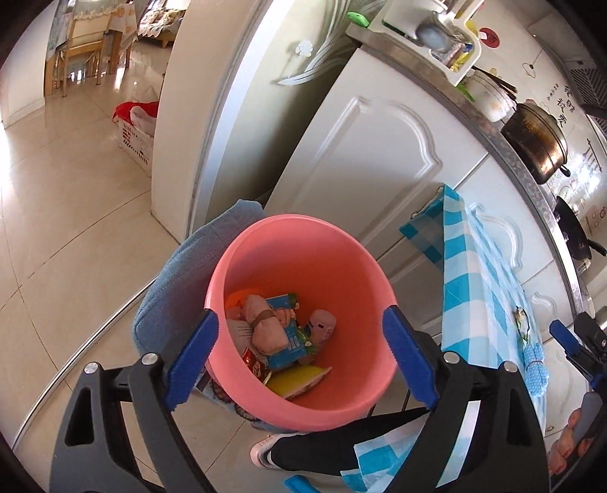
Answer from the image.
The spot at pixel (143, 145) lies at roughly 29.2 in from the camera.
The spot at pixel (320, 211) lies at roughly 27.9 in from the camera.
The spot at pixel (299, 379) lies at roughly 10.9 in from the camera.
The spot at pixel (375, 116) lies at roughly 18.8 in from the camera.
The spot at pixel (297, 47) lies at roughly 15.0 in from the camera.
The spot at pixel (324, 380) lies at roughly 11.1 in from the camera.
